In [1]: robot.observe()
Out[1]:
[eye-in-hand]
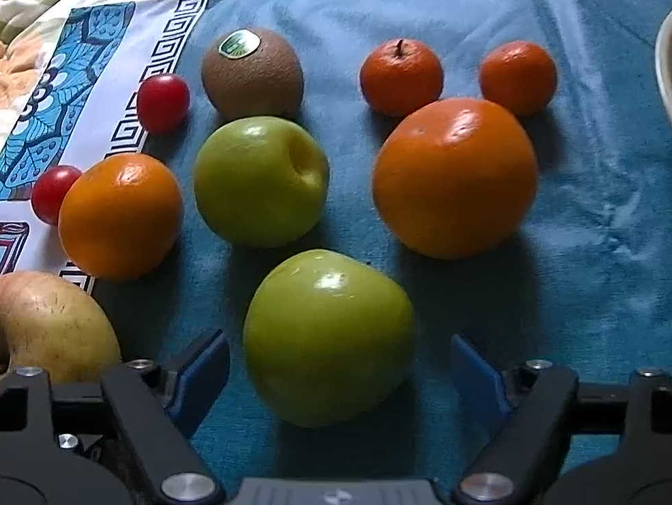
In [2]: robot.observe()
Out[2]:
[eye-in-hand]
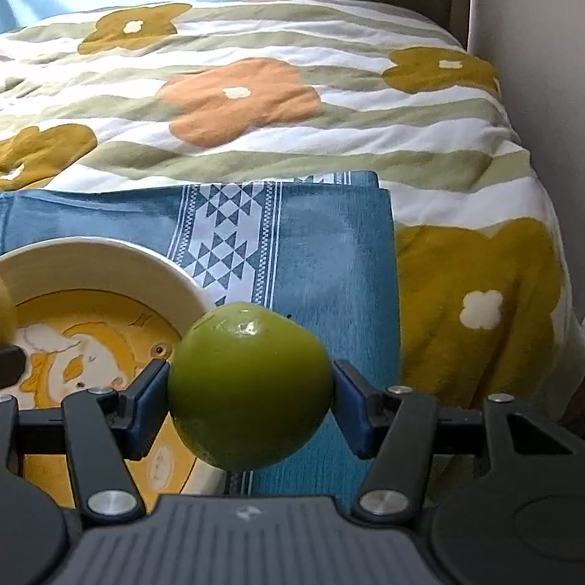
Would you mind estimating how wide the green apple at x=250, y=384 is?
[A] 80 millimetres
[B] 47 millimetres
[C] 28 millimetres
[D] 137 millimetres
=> [B]
